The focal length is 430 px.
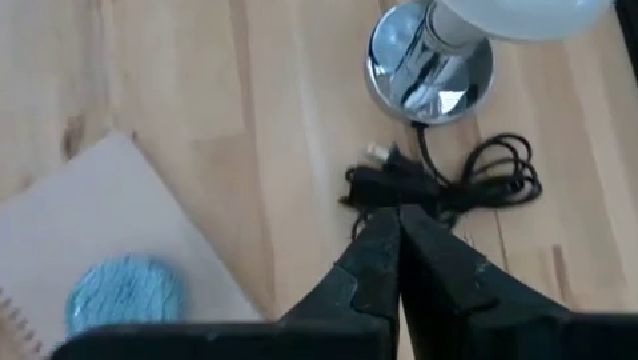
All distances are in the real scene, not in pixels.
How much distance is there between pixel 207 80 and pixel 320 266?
15.7 centimetres

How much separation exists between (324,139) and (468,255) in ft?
0.813

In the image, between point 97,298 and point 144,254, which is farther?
point 144,254

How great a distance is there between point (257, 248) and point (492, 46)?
235 mm

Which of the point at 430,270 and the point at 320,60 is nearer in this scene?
the point at 430,270

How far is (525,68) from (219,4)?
0.794ft

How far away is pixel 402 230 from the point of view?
89 mm

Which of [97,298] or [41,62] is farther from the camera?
[41,62]

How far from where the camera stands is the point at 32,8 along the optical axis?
329 mm

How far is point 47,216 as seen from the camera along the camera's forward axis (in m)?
0.306

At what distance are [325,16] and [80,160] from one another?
203 millimetres

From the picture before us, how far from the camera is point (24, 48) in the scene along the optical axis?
32.6 centimetres

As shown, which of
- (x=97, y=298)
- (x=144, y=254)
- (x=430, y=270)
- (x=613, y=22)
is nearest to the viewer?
(x=430, y=270)

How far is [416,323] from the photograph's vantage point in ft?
0.283

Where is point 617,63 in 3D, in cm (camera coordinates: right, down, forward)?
(23.9, -9.3, 32.5)

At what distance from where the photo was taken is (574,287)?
0.304 meters

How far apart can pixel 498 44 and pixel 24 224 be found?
36.3cm

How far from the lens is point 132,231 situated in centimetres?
30.3

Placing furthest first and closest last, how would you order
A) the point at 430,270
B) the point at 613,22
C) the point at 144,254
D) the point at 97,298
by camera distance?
the point at 613,22 → the point at 144,254 → the point at 97,298 → the point at 430,270

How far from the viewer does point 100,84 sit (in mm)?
322

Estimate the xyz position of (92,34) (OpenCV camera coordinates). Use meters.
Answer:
(-0.166, -0.108, 0.327)

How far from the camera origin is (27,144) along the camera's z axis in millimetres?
317

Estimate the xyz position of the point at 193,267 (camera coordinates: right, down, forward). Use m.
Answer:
(-0.082, 0.057, 0.300)
